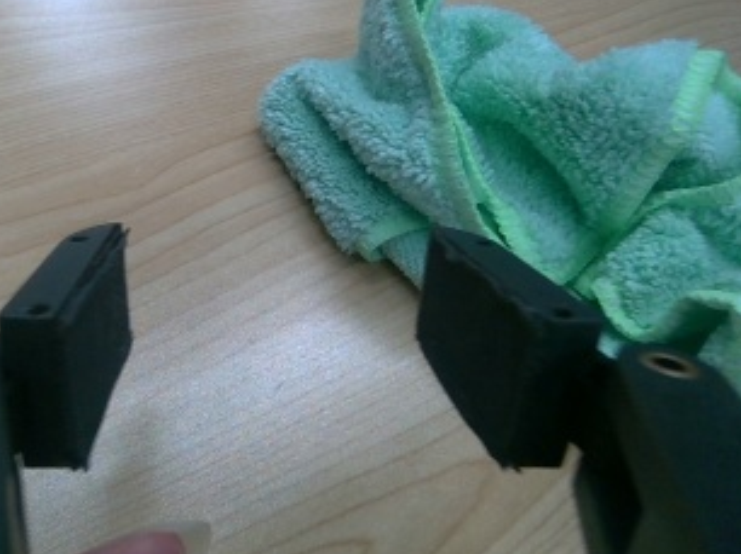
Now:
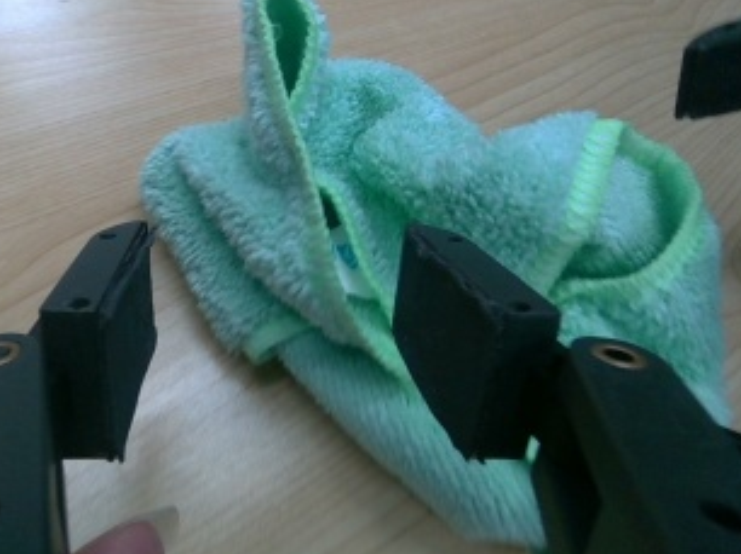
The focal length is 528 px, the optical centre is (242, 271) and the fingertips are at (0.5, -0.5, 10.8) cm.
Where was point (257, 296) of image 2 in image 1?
[376, 198]
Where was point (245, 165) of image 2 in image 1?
[365, 89]
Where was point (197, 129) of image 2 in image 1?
[318, 61]
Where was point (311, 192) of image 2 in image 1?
[440, 97]
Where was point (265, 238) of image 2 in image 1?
[391, 140]
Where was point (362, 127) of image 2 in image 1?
[466, 64]
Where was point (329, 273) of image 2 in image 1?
[454, 164]
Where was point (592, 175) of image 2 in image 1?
[695, 88]
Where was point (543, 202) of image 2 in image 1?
[652, 105]
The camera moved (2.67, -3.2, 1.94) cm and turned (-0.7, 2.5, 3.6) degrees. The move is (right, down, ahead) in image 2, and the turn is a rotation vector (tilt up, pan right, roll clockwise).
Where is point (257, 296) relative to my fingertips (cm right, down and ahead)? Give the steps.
Same point in image 1: (376, 198)
Lens distortion: small
Without the rotation = (376, 198) rotated by (0.7, -2.5, -3.6) degrees = (347, 185)
Parallax in y = 185 − 296 = -111 px
Pixels from centre = 185 − 271 = -86 px
Depth = (focal length × move down − pixels from centre × move ahead) / parallax = (528 × (-3.2) − (-86) × 1.94) / (-111) = (-1689.6 − (-166.84)) / (-111) = -1522.76 / (-111) = 13.7 cm
Right of the camera = (x − centre x) × depth / focal length = (257 − 242) × 13.7 / 528 = 0.4 cm
Down from the camera = (y − centre y) × depth / focal length = (296 − 271) × 13.7 / 528 = 0.6 cm
From the fingertips = (right, down, depth) − fingertips = (0.4, 0.6, 13.7) − (0.5, -0.5, 10.8) = (-0.1, 1.1, 2.9) cm
Would the fingertips close on that exact spot? no
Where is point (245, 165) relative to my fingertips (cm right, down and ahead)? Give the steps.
Same point in image 1: (365, 89)
Lens distortion: small
Without the rotation = (365, 89) rotated by (0.7, -2.5, -3.6) degrees = (330, 77)
Parallax in y = 77 − 165 = -88 px
Pixels from centre = 77 − 271 = -194 px
Depth = (focal length × move down − pixels from centre × move ahead) / parallax = (528 × (-3.2) − (-194) × 1.94) / (-88) = (-1689.6 − (-376.36)) / (-88) = -1313.24 / (-88) = 14.9 cm
Right of the camera = (x − centre x) × depth / focal length = (245 − 242) × 14.9 / 528 = 0.1 cm
Down from the camera = (y − centre y) × depth / focal length = (165 − 271) × 14.9 / 528 = -3.0 cm
From the fingertips = (right, down, depth) − fingertips = (0.1, -3.0, 14.9) − (0.5, -0.5, 10.8) = (-0.4, -2.5, 4.1) cm
Would the fingertips close on that exact spot? no
